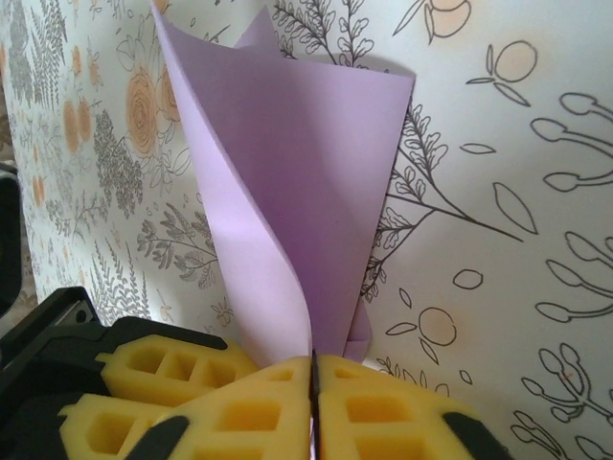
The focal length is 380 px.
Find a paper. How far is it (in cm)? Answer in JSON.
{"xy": [292, 139], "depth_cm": 9.3}
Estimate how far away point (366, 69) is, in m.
0.08
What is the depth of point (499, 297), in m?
0.07
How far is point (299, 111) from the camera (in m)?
0.09
